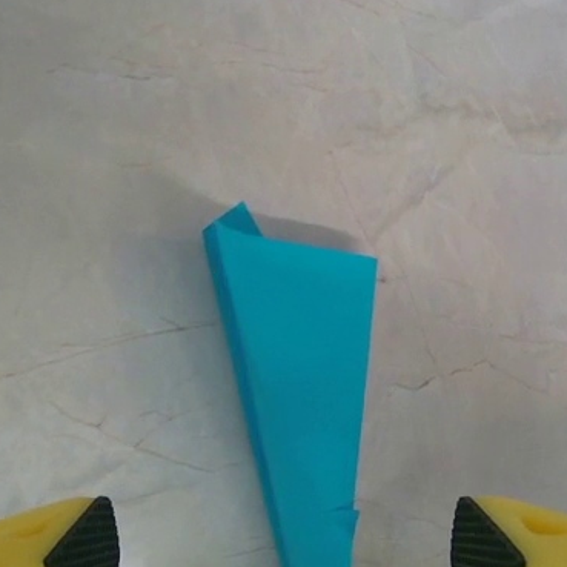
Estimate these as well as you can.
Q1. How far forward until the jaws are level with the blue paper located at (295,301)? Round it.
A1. Something like 13 cm.

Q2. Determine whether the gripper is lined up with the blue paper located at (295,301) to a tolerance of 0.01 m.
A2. no

